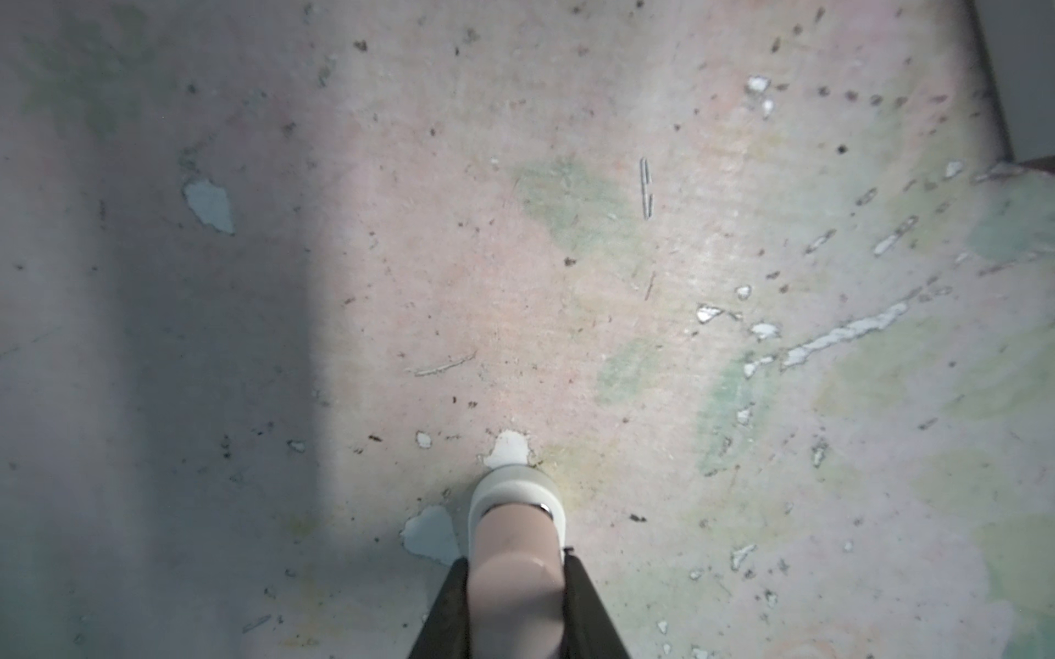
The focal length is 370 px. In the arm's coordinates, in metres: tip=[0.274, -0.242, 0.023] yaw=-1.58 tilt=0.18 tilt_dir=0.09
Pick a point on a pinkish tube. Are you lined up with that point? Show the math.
Pinkish tube: at (517, 514)
Spot straight below the gripper: (510, 575)
Error right in the image ~ 0.002 m
Error up in the image ~ 0.019 m
Image right, in the arm's axes = (cos(yaw), sin(yaw)) = (cos(-1.58), sin(-1.58)) = (-0.009, -1.000)
Image up, in the arm's axes = (-sin(yaw), cos(yaw)) = (1.000, -0.009)
Move = error right * image right + error up * image up = 0.002 * (-0.009, -1.000) + 0.019 * (1.000, -0.009) = (0.019, -0.002) m
Goal = tip + move = (0.274, -0.242) + (0.019, -0.002) = (0.293, -0.244) m
Length of the move = sqrt(0.019**2 + (-0.002)**2) = 0.019 m
Lined up (within 0.02 m)? 0.019 < 0.02, so yes
